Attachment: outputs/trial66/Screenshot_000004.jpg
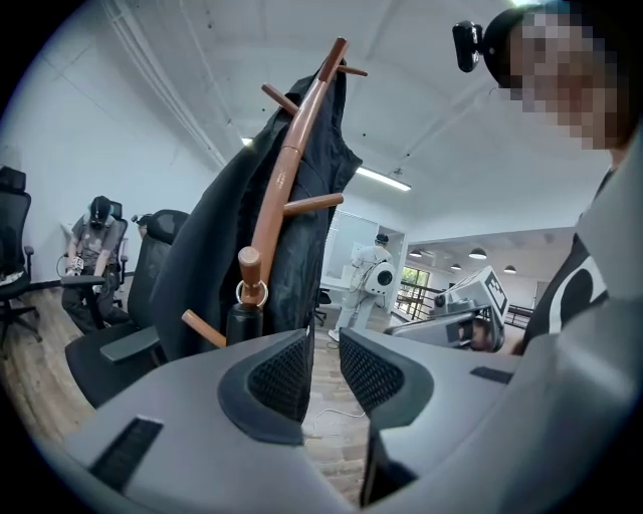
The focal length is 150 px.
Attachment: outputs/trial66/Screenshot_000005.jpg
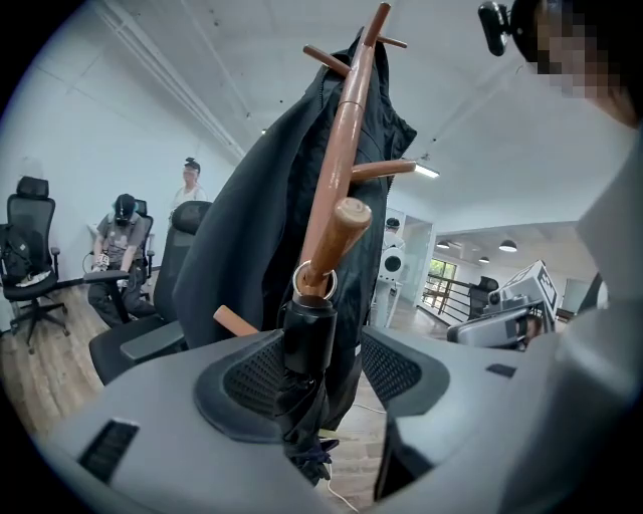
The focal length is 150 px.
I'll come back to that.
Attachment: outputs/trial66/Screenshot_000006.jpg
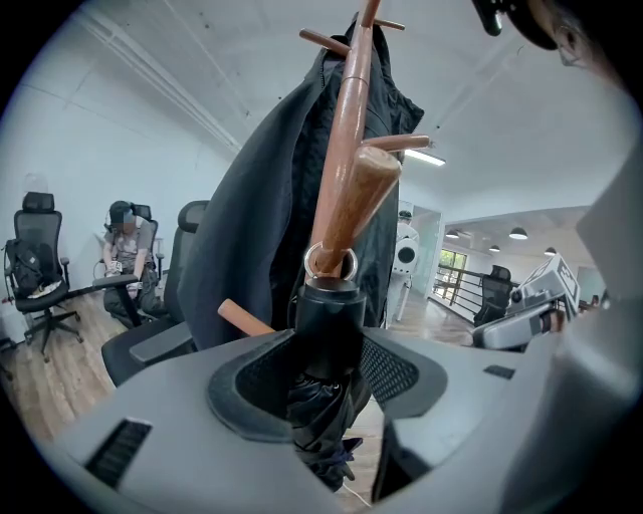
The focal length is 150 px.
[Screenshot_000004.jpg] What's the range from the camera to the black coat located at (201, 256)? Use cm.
19.9 cm
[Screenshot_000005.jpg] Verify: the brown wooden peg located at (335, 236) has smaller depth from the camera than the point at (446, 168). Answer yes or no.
yes
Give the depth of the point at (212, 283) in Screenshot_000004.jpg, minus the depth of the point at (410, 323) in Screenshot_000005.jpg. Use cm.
-247.0 cm
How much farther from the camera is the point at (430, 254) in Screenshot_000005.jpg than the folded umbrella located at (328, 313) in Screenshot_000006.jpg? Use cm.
358.9 cm
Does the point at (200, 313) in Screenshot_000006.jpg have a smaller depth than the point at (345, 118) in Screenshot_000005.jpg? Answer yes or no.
no
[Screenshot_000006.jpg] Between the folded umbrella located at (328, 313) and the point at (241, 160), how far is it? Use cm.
20.1 cm
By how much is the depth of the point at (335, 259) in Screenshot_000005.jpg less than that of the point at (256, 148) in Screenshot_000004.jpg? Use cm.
11.8 cm
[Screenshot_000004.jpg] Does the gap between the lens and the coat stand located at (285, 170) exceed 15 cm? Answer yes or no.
yes
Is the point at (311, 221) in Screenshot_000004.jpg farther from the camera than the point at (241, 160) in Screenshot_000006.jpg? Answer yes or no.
yes
